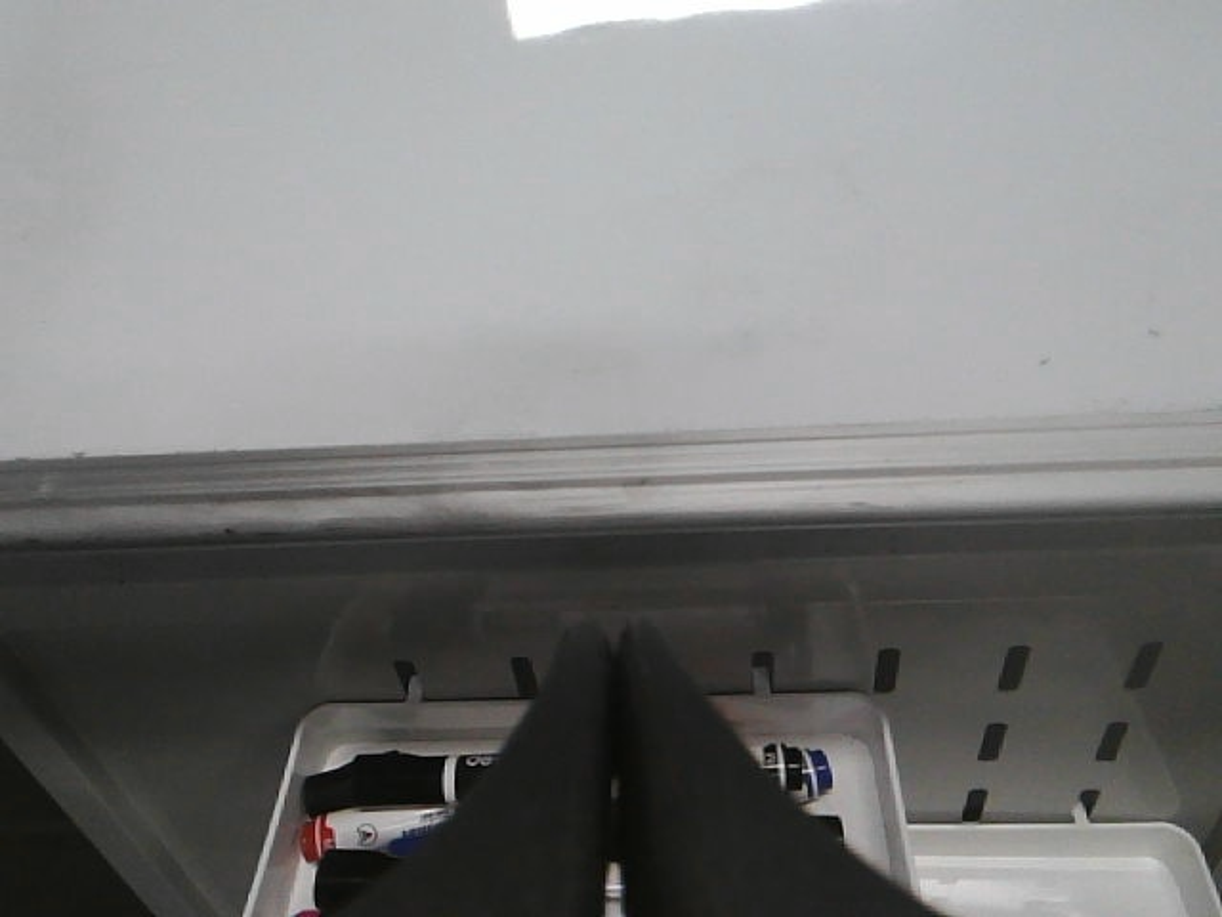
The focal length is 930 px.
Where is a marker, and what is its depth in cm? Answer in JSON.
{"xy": [396, 778], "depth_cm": 31.0}
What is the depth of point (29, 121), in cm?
21.6
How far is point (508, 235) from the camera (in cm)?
20.4
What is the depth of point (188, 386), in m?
0.211
